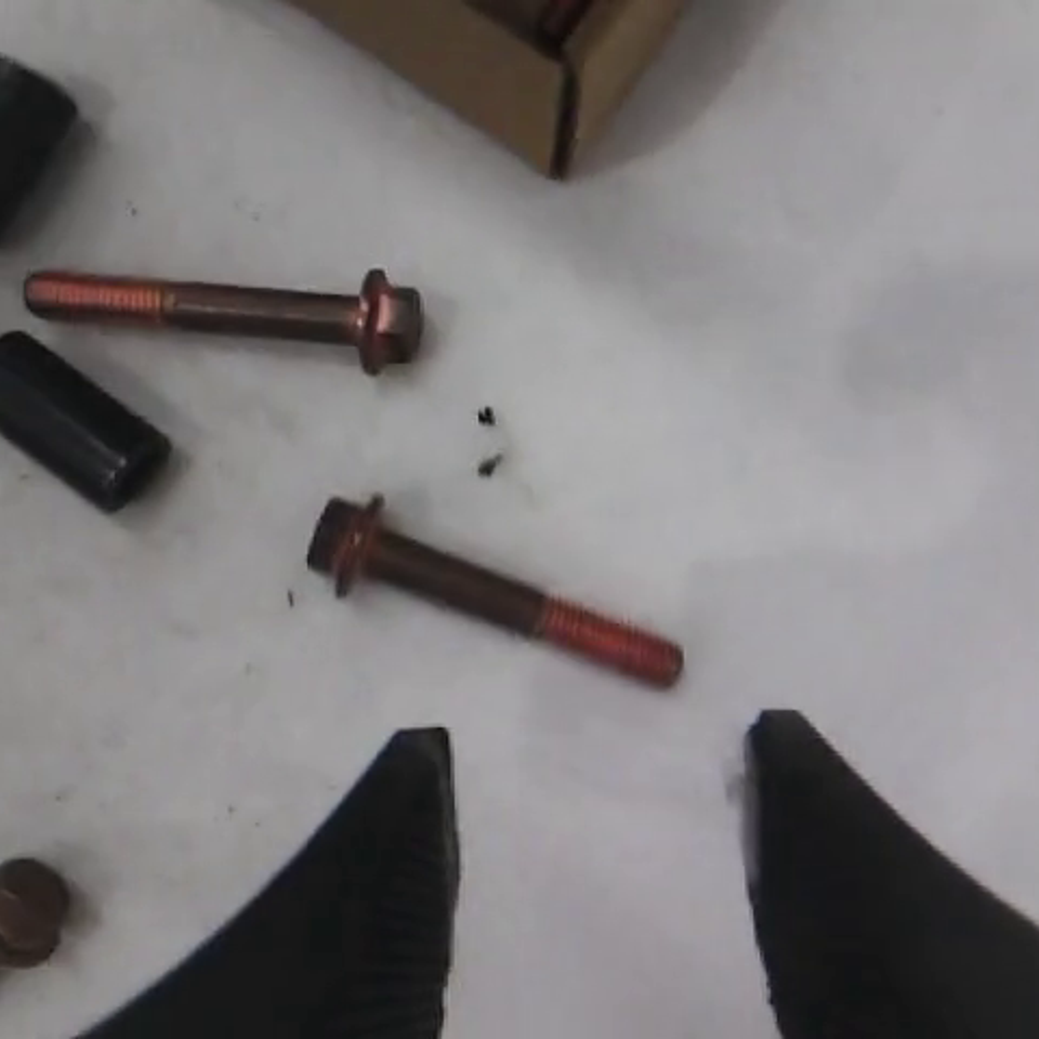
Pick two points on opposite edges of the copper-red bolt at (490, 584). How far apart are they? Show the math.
Real span ≈ 5.9 cm
Endpoints: (314, 534), (632, 625)
Apparent span = √((632 - 314)² + (625 - 534)²) = 331 px
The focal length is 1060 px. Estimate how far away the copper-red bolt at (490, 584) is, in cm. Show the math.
Depth = focal length · real span / apparent span = 1060 · 5.9 / 331 = 18.9 cm
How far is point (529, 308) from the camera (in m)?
0.204
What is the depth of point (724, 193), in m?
0.208
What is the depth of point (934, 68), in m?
0.211
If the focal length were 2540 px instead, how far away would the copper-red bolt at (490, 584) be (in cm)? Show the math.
Depth = focal length · real span / apparent span = 2540 · 5.9 / 331 = 45.3 cm
